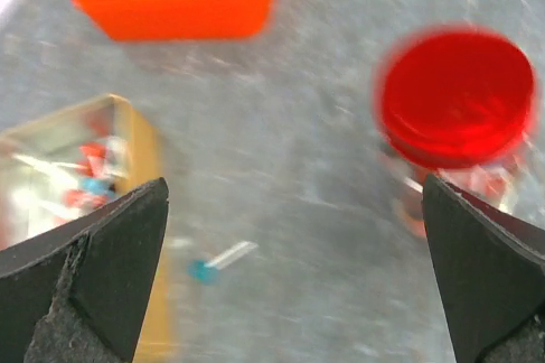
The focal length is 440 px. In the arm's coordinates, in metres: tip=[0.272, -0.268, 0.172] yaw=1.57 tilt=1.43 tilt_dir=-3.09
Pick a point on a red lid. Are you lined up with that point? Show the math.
Red lid: pixel (456, 86)
Going straight down, the gripper lands at: (372, 282)
Offset right in the picture ≈ 0.061 m
Offset up in the picture ≈ 0.049 m
Picture right, in the arm's axes = (cos(yaw), sin(yaw)) = (cos(1.57), sin(1.57)) = (0.001, 1.000)
Picture up, in the arm's axes = (-sin(yaw), cos(yaw)) = (-1.000, 0.001)
Move = offset right × picture right + offset up × picture up = 0.061 × (0.001, 1.000) + 0.049 × (-1.000, 0.001) = (-0.049, 0.061) m
Goal = tip + move = (0.272, -0.268) + (-0.049, 0.061) = (0.223, -0.207) m
Length of the move = √((-0.049)² + 0.061²) = 0.078 m
Lined up (within 0.02 m)? 0.078 ≥ 0.02, so no
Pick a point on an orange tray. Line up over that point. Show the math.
Orange tray: pixel (160, 15)
Going straight down, the gripper lands at: (372, 282)
Offset right in the picture ≈ -0.161 m
Offset up in the picture ≈ 0.232 m
Picture right, in the arm's axes = (cos(yaw), sin(yaw)) = (cos(1.57), sin(1.57)) = (0.001, 1.000)
Picture up, in the arm's axes = (-sin(yaw), cos(yaw)) = (-1.000, 0.001)
Move = offset right × picture right + offset up × picture up = -0.161 × (0.001, 1.000) + 0.232 × (-1.000, 0.001) = (-0.232, -0.161) m
Goal = tip + move = (0.272, -0.268) + (-0.232, -0.161) = (0.040, -0.429) m
Length of the move = √((-0.232)² + (-0.161)²) = 0.282 m
Lined up to begin with (within 0.02 m)? 0.282 ≥ 0.02, so no
